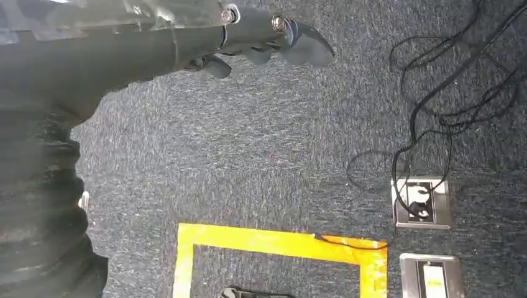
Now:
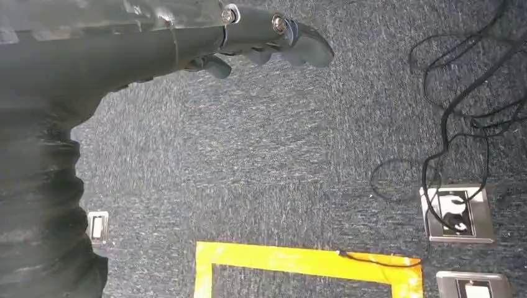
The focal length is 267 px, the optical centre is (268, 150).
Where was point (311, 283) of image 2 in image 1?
[287, 263]
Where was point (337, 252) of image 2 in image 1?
[312, 235]
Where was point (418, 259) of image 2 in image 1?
[385, 243]
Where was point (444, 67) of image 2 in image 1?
[420, 67]
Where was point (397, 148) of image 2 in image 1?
[373, 140]
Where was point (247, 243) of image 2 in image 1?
[228, 225]
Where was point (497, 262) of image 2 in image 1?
[452, 245]
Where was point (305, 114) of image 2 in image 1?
[289, 104]
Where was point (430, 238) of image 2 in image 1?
[397, 224]
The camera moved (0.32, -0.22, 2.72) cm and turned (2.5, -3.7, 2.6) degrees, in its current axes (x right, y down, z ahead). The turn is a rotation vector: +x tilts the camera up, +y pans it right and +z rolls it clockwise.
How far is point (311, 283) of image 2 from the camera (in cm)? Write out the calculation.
In image 1: (287, 263)
Lens distortion: small
With the camera's turn undone = (287, 263) rotated by (-2.5, 3.7, -2.6) degrees = (311, 276)
Parallax in y = 276 - 283 = -7 px, too small to triangulate
Depth ≈ 62.8 cm
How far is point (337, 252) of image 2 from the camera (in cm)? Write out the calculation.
In image 1: (312, 235)
Lens distortion: small
With the camera's turn undone = (312, 235) rotated by (-2.5, 3.7, -2.6) degrees = (335, 247)
Parallax in y = 247 - 252 = -5 px, too small to triangulate
Depth ≈ 61.6 cm
